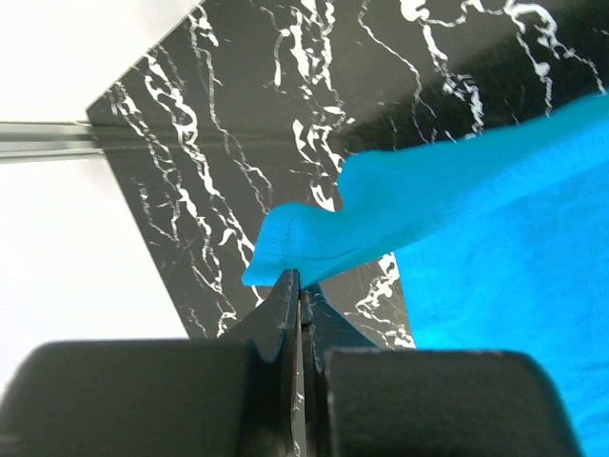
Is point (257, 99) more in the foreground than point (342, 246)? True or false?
false
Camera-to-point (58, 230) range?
0.371 metres
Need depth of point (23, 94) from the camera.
0.326 metres
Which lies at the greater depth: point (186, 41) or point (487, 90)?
point (186, 41)
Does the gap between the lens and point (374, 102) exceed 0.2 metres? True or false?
true
